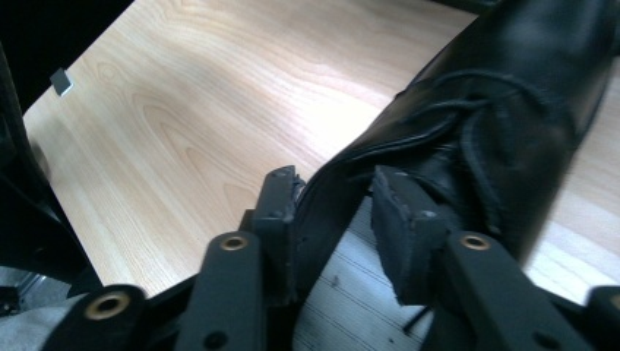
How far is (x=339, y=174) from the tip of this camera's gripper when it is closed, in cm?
0.9

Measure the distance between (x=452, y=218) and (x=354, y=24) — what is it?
0.238 metres

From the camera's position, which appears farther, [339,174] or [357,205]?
[357,205]

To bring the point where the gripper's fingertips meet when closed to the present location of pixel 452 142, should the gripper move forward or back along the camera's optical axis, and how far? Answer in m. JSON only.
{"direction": "back", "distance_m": 0.021}

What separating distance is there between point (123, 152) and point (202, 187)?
11.1 centimetres

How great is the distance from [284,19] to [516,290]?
0.311 m

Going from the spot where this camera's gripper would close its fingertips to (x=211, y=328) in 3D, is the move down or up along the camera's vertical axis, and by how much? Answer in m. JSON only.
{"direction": "down", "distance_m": 0.017}

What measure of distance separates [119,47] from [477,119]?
0.426 meters

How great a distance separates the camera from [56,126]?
36.6 centimetres

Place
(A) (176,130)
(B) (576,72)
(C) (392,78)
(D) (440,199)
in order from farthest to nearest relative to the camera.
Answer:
(A) (176,130)
(C) (392,78)
(B) (576,72)
(D) (440,199)

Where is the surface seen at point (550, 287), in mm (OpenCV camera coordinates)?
(125, 58, 163)

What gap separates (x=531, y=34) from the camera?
14.2cm

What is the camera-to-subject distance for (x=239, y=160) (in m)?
0.260

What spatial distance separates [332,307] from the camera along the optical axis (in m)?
0.191

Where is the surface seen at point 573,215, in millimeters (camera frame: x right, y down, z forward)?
(144, 22, 172)

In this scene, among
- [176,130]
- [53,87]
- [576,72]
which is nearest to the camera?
[576,72]

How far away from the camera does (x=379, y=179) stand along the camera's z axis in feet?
0.303

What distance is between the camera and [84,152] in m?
0.330

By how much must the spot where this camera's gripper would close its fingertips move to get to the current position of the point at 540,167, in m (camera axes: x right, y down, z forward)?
(0.076, -0.009, 0.004)

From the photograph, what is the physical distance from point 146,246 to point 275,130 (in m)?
0.141

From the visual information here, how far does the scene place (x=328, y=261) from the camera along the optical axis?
7.94 inches

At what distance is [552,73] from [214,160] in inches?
9.04

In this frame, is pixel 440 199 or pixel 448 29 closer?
pixel 440 199

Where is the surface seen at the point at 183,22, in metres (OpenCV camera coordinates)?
(-0.143, -0.174, 0.361)

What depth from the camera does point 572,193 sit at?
176mm

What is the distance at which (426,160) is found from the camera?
0.304ft
